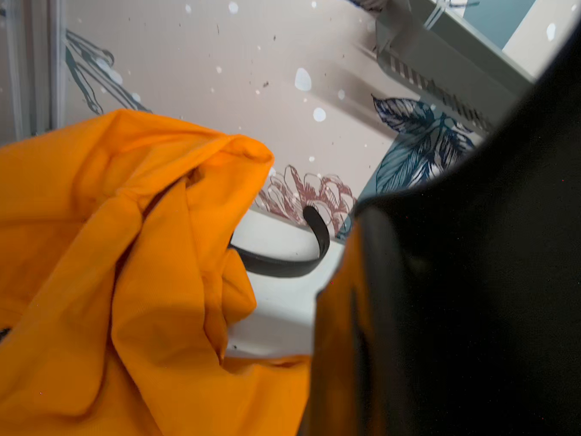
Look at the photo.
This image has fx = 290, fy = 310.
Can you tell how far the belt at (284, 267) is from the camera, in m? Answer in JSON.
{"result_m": 0.465}

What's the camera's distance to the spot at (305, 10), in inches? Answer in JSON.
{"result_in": 17.0}

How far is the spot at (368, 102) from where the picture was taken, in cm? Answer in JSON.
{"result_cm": 50.3}

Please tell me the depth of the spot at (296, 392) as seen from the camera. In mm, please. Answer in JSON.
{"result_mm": 346}

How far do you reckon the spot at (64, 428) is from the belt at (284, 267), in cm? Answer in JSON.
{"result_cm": 29.1}

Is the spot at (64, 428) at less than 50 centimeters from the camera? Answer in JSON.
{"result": true}

